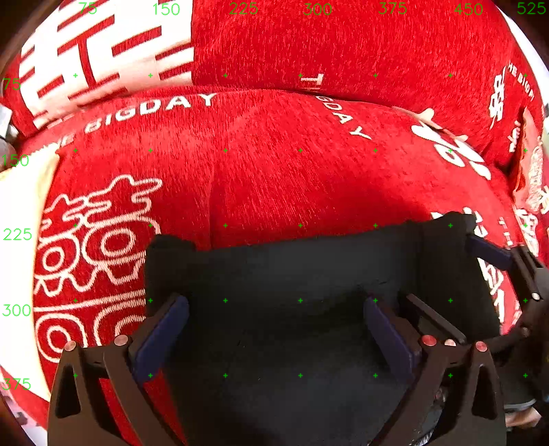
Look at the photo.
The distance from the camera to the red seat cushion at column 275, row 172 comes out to 8.2 in.
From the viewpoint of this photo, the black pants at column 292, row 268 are 4.4 in away.
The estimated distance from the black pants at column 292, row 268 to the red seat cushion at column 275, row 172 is 5.0 in.
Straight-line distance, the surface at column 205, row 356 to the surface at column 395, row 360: 3.9 in.
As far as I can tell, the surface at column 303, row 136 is 9.3 in from the camera.
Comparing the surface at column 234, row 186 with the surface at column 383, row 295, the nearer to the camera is the surface at column 383, row 295.
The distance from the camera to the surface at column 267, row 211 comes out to 7.4 in.
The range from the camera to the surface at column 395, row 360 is 2.7 in.
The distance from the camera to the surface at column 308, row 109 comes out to 10.8 in.
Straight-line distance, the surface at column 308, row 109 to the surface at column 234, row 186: 7.0 in.
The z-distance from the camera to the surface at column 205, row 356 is 4.0 in.
